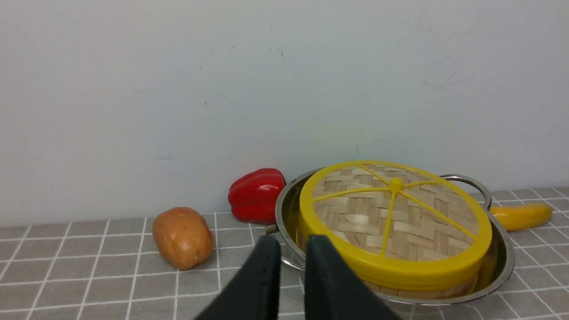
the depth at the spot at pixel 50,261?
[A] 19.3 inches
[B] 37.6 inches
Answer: [A]
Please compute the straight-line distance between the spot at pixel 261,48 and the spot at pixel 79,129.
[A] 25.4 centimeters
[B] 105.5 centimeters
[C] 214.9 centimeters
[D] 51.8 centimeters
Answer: [A]
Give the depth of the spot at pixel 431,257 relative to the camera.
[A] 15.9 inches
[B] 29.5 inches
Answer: [A]
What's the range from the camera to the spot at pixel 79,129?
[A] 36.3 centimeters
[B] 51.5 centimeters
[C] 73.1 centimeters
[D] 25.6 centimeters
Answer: [B]
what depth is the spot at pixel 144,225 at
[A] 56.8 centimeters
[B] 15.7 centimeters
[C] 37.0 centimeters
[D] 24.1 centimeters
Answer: [A]
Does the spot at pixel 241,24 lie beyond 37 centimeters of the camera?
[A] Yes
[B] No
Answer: [A]
